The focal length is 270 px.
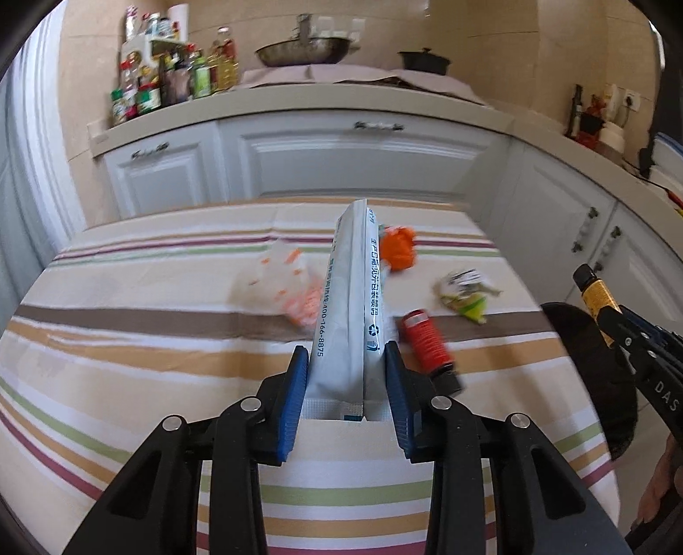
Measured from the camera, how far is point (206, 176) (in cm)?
60.2

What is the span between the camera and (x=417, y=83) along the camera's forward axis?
0.542 m

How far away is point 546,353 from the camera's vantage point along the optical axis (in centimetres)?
18.8

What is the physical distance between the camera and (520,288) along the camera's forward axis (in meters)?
0.257

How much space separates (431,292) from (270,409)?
208mm

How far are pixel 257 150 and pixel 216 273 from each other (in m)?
0.463

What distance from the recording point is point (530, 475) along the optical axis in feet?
0.127

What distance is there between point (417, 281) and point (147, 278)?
0.982ft

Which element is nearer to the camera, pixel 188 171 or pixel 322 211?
pixel 322 211

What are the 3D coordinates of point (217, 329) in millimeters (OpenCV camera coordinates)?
(-105, 43, 206)

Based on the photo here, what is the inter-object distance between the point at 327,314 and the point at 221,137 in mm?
630

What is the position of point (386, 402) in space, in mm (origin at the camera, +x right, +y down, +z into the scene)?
(19, 53, 105)

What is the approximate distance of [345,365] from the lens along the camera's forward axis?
4.27 inches

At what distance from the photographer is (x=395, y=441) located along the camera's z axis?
5.64 inches

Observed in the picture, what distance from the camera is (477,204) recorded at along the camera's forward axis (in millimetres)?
753

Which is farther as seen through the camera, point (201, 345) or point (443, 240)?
point (443, 240)

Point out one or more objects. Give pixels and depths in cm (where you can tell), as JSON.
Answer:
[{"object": "red bottle", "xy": [425, 338], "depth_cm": 18.2}, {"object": "blurred clear wrapper", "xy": [289, 281]}, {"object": "striped tablecloth", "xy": [122, 356], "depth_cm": 17.2}, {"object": "long white packet", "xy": [348, 299], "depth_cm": 12.0}, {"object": "orange wad", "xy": [398, 249], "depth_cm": 25.1}]

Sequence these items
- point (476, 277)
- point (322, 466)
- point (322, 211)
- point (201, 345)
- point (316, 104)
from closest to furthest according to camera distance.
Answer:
point (322, 466)
point (201, 345)
point (476, 277)
point (322, 211)
point (316, 104)
